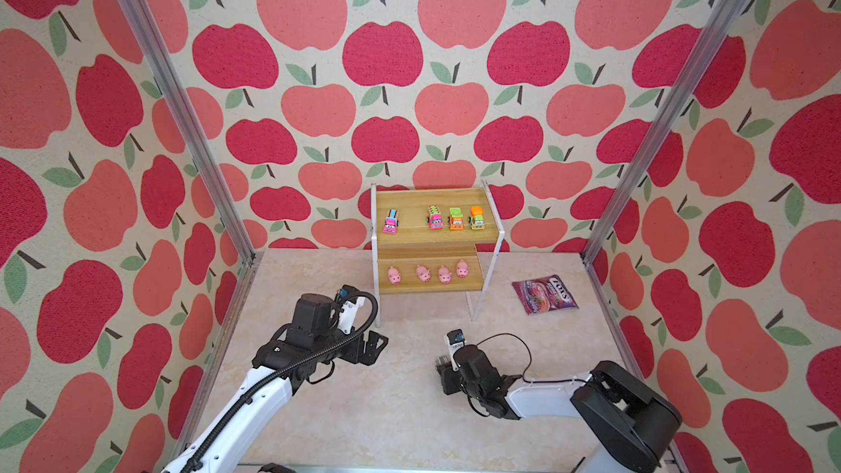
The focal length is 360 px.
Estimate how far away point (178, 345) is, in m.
0.89
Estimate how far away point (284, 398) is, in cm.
53.4
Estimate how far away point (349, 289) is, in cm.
70.0
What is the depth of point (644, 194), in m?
1.00
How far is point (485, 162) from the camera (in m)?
1.03
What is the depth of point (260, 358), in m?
0.55
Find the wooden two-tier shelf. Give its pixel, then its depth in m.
(424, 240), 0.801 m
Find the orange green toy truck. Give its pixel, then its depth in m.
(476, 218), 0.808 m
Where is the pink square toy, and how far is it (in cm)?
(423, 273), 93.4 cm
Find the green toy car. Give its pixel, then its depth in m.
(456, 223), 0.808 m
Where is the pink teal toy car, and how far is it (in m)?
(391, 226), 0.799 m
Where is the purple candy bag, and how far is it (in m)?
(543, 293), 1.089 m
